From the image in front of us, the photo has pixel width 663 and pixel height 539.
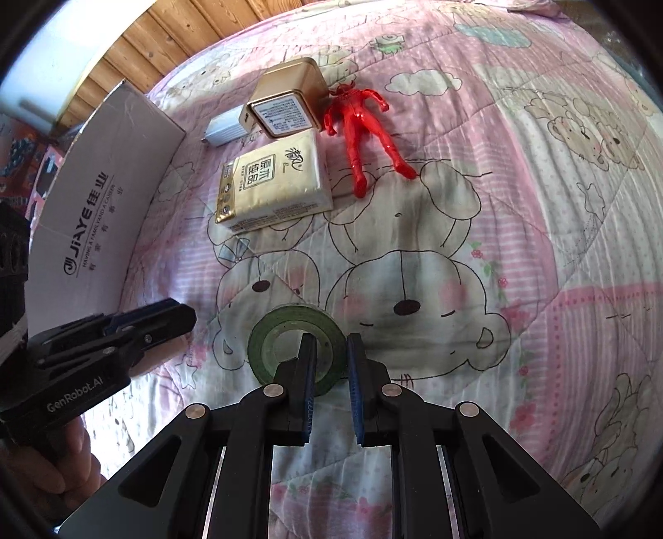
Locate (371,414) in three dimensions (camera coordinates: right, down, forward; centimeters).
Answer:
(1.4, 4.4, 7.1)

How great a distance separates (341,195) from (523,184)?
0.118m

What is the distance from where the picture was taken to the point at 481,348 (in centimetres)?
10.5

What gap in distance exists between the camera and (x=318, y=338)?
0.118 meters

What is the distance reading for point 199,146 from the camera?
0.225 metres

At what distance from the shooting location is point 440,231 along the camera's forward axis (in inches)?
4.97

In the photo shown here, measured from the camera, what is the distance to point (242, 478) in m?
0.043

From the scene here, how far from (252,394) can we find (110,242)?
0.796 ft

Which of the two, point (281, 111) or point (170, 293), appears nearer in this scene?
point (281, 111)

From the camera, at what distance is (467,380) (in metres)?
0.103

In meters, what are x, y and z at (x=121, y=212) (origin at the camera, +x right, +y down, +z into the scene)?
(-0.217, -0.066, 0.198)

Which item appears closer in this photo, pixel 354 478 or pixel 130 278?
pixel 354 478

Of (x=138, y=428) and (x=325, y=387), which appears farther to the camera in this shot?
(x=138, y=428)

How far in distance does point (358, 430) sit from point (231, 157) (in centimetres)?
22.2

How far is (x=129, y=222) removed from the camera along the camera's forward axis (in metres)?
0.211

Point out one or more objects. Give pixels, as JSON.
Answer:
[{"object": "box wall", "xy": [103, 200]}, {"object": "green tape roll", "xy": [286, 331]}]

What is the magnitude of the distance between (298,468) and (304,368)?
0.267 feet

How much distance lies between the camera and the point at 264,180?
0.471 ft
